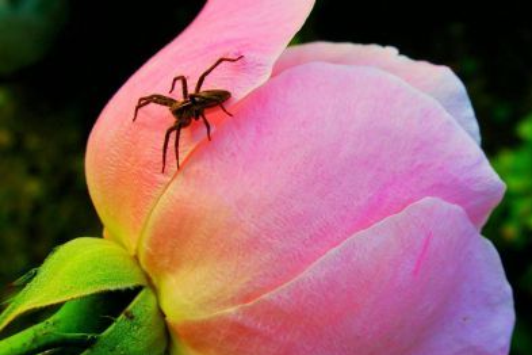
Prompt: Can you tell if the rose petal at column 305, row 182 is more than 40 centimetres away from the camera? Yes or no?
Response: No.

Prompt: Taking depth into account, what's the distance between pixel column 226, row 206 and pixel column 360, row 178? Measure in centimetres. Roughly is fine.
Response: The estimated distance from pixel column 360, row 178 to pixel column 226, row 206 is 2 centimetres.

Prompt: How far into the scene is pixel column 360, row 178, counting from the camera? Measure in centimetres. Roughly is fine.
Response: The distance between the lens and pixel column 360, row 178 is 21 centimetres.

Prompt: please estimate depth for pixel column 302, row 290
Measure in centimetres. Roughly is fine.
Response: The distance between the lens and pixel column 302, row 290 is 21 centimetres.

